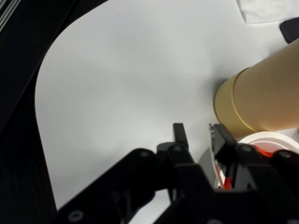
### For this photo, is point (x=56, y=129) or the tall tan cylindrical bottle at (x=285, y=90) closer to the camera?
Between point (x=56, y=129) and the tall tan cylindrical bottle at (x=285, y=90), the one closer to the camera is the tall tan cylindrical bottle at (x=285, y=90).

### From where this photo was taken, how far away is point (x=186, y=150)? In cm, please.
The distance from the camera to point (x=186, y=150) is 12.7 centimeters.

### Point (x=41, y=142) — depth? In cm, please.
In this image, the depth of point (x=41, y=142) is roughly 27.0 centimeters.

